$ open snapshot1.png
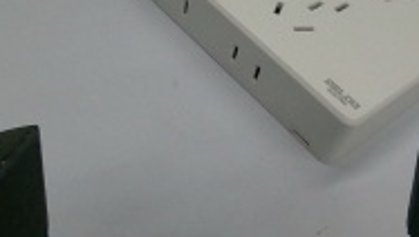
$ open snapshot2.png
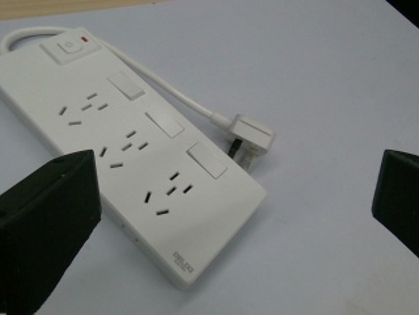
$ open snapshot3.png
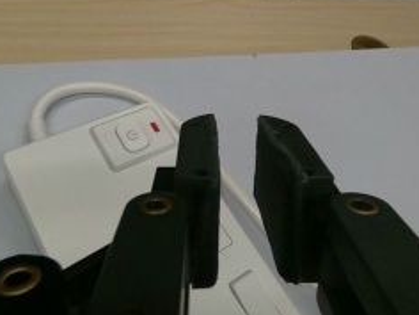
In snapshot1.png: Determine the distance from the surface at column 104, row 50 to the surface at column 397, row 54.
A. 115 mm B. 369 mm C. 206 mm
A
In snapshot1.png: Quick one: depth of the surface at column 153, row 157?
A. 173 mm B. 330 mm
A
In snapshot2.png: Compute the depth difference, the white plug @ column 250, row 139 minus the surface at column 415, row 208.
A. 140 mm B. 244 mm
A
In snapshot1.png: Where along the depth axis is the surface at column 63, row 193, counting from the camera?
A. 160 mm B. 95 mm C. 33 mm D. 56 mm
A
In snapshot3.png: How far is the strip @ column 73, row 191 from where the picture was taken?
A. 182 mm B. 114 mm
A
